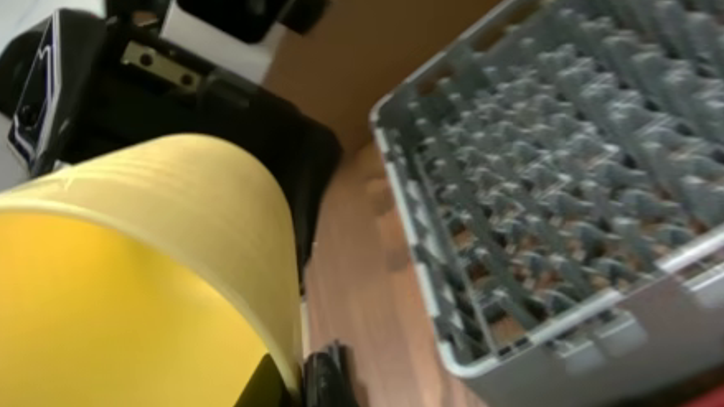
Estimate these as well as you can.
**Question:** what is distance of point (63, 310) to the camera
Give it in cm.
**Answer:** 12.2 centimetres

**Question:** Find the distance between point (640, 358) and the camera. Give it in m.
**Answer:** 0.405 metres

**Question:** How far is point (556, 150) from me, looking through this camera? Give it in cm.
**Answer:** 61.0 centimetres

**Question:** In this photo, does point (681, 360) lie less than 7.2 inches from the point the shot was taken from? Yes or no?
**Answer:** no

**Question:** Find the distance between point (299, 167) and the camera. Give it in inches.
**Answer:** 9.4 inches

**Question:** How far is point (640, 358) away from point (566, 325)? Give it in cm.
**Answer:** 6.5 centimetres

